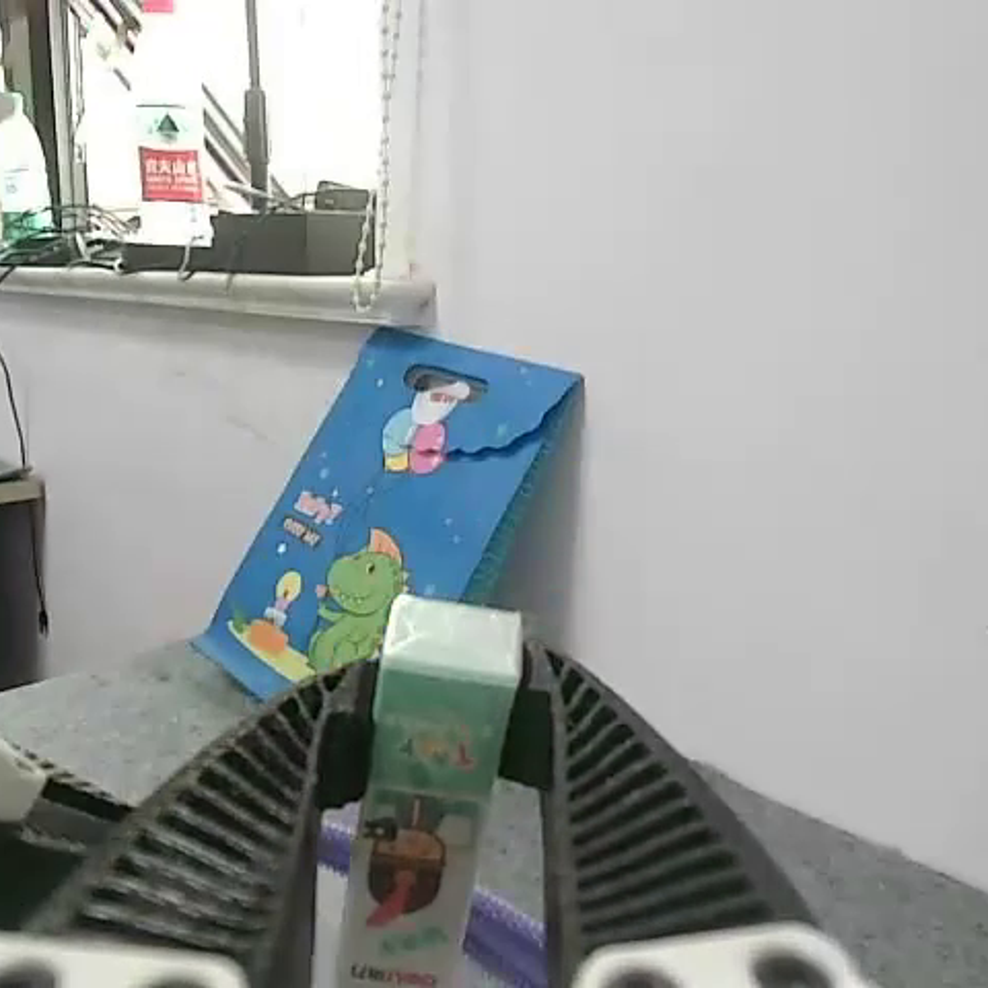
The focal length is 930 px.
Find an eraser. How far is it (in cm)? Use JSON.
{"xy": [431, 826], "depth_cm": 11.7}
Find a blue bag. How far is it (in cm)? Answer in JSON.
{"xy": [390, 517], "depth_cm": 58.8}
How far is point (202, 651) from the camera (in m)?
0.63
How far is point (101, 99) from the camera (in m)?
1.34
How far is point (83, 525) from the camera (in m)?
1.07
